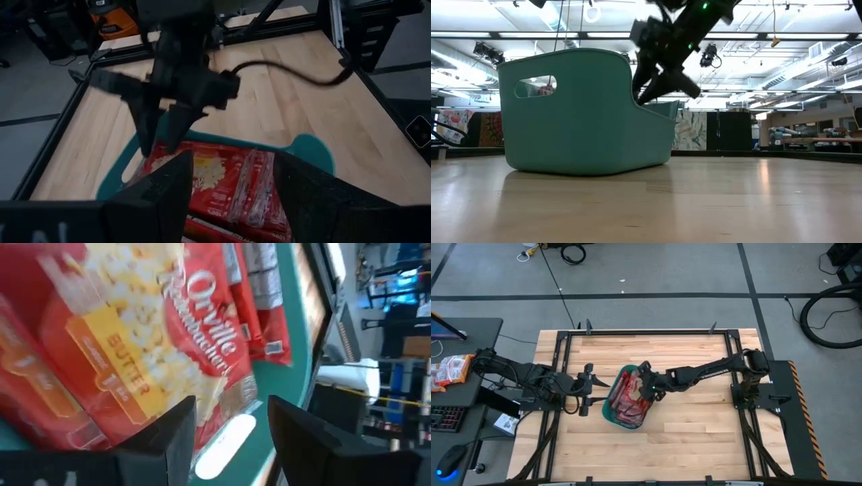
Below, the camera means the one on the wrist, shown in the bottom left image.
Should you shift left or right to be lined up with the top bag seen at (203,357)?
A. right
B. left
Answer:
B. left
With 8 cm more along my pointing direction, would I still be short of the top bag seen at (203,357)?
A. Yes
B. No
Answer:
B. No
